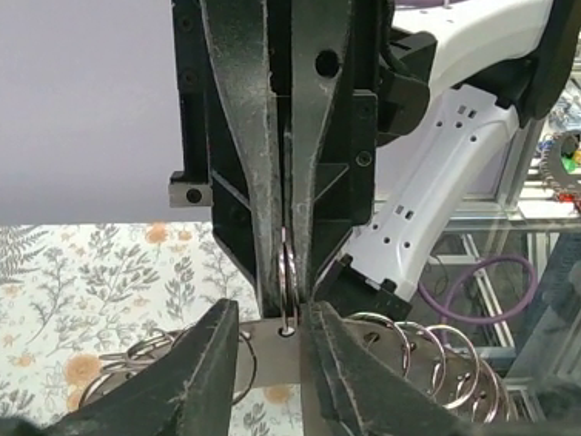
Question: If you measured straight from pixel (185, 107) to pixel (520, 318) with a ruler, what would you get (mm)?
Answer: 602mm.

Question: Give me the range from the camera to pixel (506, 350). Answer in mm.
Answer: 669mm.

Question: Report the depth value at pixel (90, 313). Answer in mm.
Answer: 693mm.

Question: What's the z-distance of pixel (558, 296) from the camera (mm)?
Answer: 737mm.

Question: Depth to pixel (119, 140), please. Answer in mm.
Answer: 799mm.

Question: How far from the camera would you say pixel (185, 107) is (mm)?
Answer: 216mm.

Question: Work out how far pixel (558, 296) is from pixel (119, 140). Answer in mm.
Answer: 596mm.

